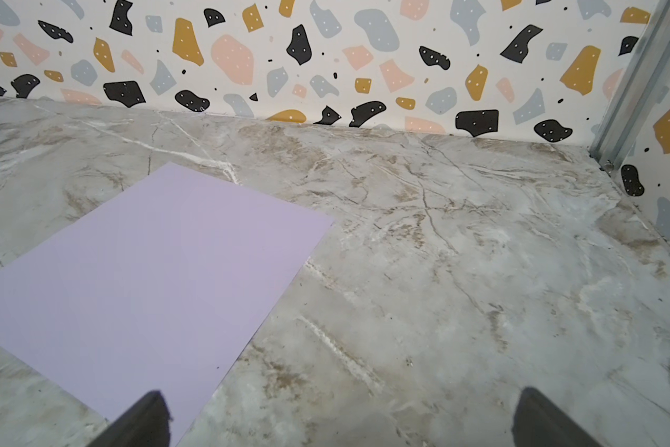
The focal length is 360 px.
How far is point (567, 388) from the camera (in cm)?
21.0
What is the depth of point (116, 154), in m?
0.388
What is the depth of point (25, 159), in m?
0.371
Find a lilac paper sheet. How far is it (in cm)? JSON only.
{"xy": [134, 305], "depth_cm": 24.1}
